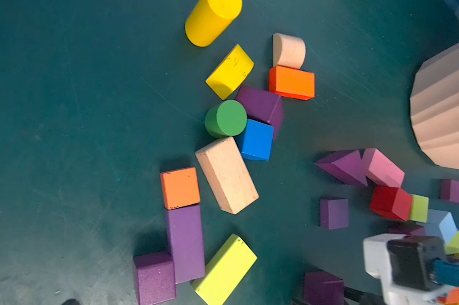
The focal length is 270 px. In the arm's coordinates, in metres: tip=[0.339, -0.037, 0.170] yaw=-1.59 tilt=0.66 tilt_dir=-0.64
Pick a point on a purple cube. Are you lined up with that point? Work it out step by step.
Purple cube: pixel (153, 266)
Going straight down, the gripper lands at: (142, 220)
Error right in the image ~ 0.005 m
Error up in the image ~ -0.029 m
Image right, in the arm's axes = (cos(yaw), sin(yaw)) = (cos(-1.59), sin(-1.59)) = (-0.019, -1.000)
Image up, in the arm's axes = (-sin(yaw), cos(yaw)) = (1.000, -0.019)
Move = error right * image right + error up * image up = 0.005 * (-0.019, -1.000) + (-0.029) * (1.000, -0.019) = (-0.029, -0.004) m
Target = tip + move = (0.339, -0.037) + (-0.029, -0.004) = (0.310, -0.041) m
Length of the move = sqrt((-0.029)**2 + (-0.004)**2) = 0.029 m
Lined up (within 0.02 m)? 0.029 >= 0.02, so no
